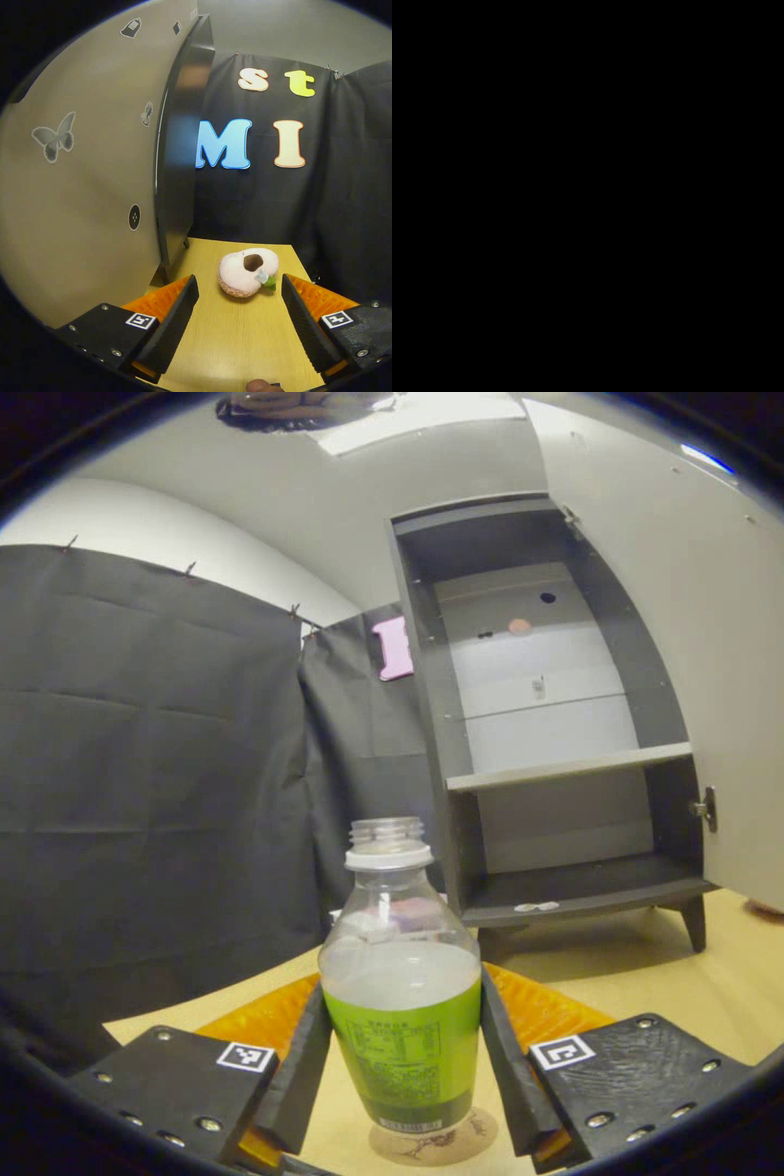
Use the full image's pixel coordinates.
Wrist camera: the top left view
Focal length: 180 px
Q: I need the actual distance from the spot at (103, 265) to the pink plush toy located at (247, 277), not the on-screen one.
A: 14 inches
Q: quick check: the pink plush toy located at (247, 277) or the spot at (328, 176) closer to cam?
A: The pink plush toy located at (247, 277)
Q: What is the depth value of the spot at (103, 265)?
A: 7 inches
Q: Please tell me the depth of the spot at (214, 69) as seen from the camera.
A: 33 inches
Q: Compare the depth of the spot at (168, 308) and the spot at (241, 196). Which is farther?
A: The spot at (241, 196)
